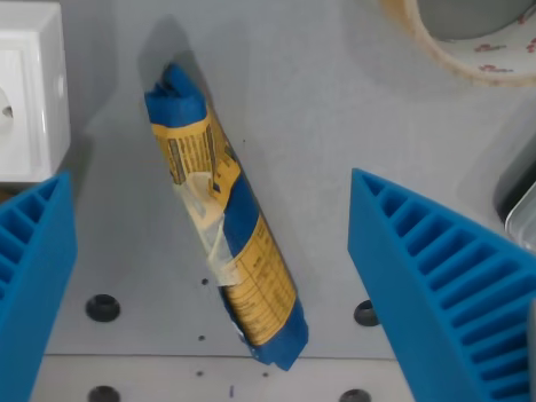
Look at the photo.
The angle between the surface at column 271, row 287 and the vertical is 37 degrees.
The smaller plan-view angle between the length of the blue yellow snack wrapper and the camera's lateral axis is 69 degrees.
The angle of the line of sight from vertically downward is 29 degrees.
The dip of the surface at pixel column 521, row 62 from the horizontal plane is 87 degrees.
